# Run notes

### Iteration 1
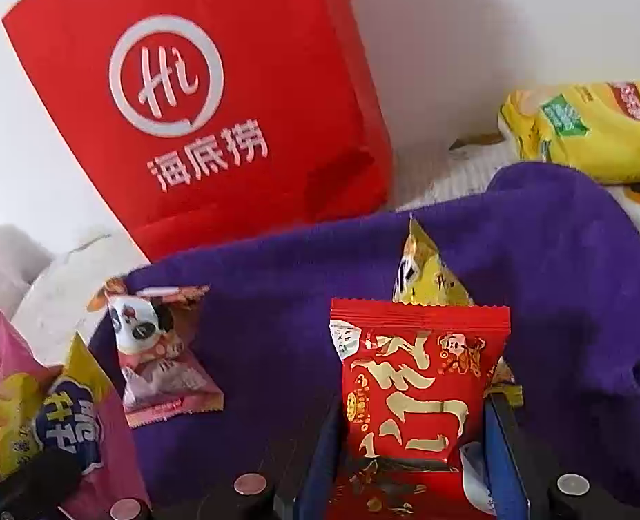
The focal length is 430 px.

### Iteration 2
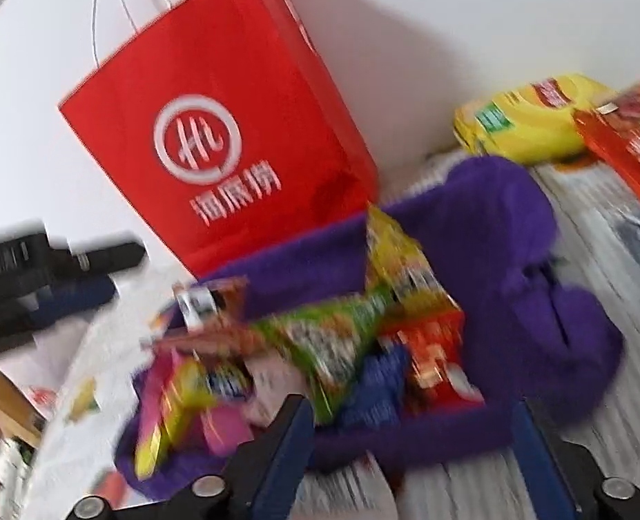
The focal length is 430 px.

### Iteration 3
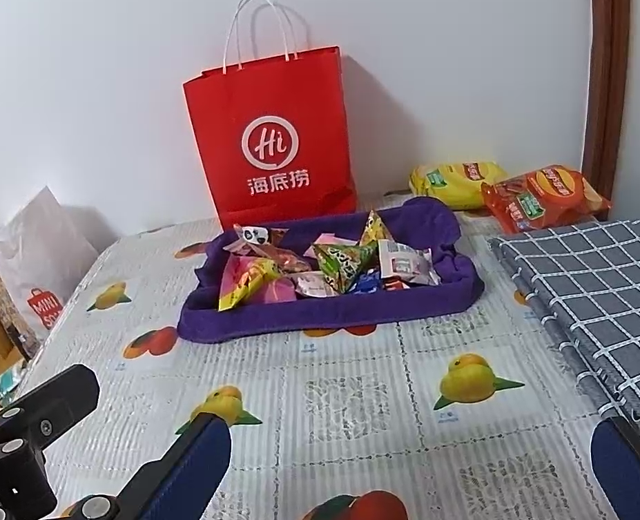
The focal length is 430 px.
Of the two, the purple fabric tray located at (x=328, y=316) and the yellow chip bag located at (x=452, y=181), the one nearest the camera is the purple fabric tray.
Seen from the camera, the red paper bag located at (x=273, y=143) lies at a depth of 24 in.
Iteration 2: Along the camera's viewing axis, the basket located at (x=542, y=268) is 8 in out.
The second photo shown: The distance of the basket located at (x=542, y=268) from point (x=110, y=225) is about 22 in.
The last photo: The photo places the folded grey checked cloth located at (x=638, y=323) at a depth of 13 in.
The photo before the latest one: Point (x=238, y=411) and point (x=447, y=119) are 15 in apart.
